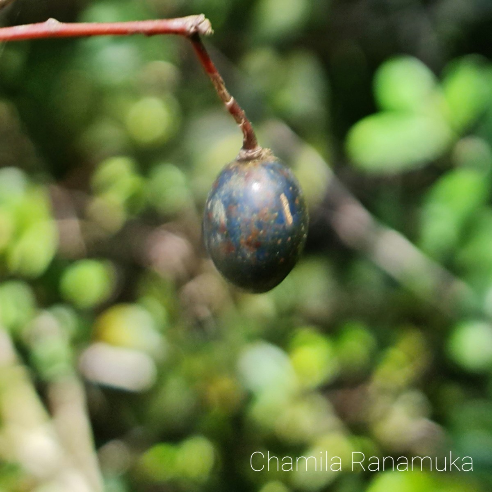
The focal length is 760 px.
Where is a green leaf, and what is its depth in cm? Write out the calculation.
Position in the image: (396, 142)
Edge pixels: (347, 147), (452, 135)
Size in pixels = sqrt((452 - 347)**2 + (147 - 135)**2) = 106 px
True size ~ 1.8 cm
Distance = focal length * true size / size in pixels = 760 * 1.8 / 106 = 12.9 cm
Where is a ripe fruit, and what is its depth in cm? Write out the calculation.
Position in the image: (255, 222)
Edge pixels: (253, 290), (261, 149)
Size in pixels = sqrt((261 - 253)**2 + (290 - 149)**2) = 141 px
True size ~ 1.7 cm
Distance = focal length * true size / size in pixels = 760 * 1.7 / 141 = 9.2 cm
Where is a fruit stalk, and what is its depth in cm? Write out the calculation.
Position in the image: (228, 102)
Edge pixels: (192, 34), (256, 157)
Size in pixels = sqrt((256 - 192)**2 + (157 - 34)**2) = 139 px
True size ~ 1.5 cm
Distance = focal length * true size / size in pixels = 760 * 1.5 / 139 = 8.2 cm
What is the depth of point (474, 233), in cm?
13.9
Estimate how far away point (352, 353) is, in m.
0.169
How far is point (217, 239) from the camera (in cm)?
9.0
